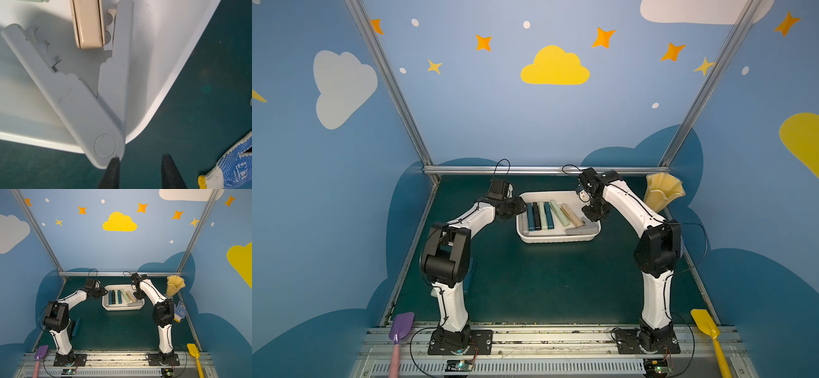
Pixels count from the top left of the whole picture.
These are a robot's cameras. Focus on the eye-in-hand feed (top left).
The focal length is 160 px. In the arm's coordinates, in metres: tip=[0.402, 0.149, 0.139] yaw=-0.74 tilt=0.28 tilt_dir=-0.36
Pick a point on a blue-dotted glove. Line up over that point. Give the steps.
Blue-dotted glove: at (244, 162)
Spot straight below the gripper: (112, 87)
Gap right in the picture ≈ 0.266 m
Gap up in the picture ≈ -0.183 m
Picture right, in the arm's axes = (cos(yaw), sin(yaw)) = (cos(-0.74), sin(-0.74)) = (0.738, -0.674)
Picture up, in the arm's axes = (-sin(yaw), cos(yaw)) = (0.674, 0.738)
Move = gap right × picture right + gap up × picture up = 0.266 × (0.738, -0.674) + (-0.183) × (0.674, 0.738) = (0.073, -0.314) m
Goal = tip + move = (0.402, 0.149) + (0.073, -0.314) = (0.475, -0.165) m
Distance to move = √(0.073² + (-0.314)²) = 0.322 m
Lined up to begin with (within 0.02 m)? 0.322 ≥ 0.02, so no
